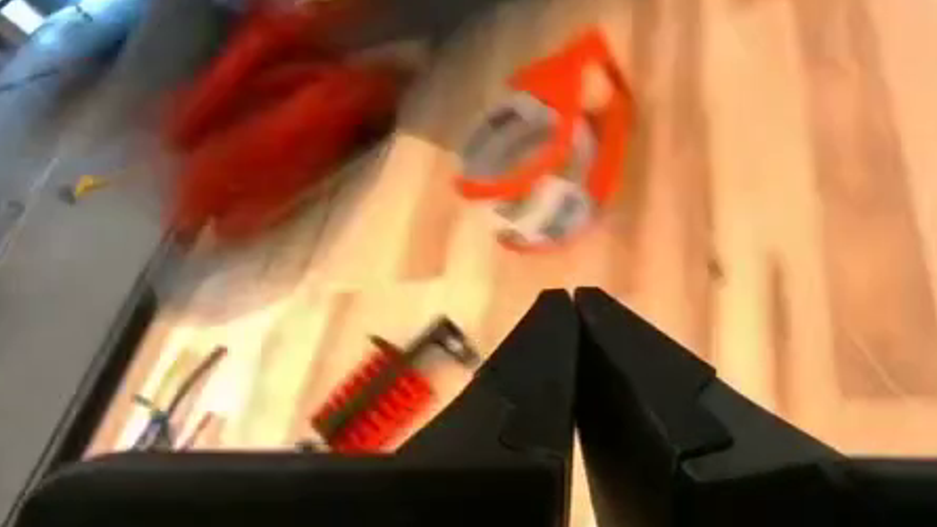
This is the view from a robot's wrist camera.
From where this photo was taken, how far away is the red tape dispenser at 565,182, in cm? Looks like 37.8 cm.
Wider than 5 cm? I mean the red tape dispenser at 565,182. yes
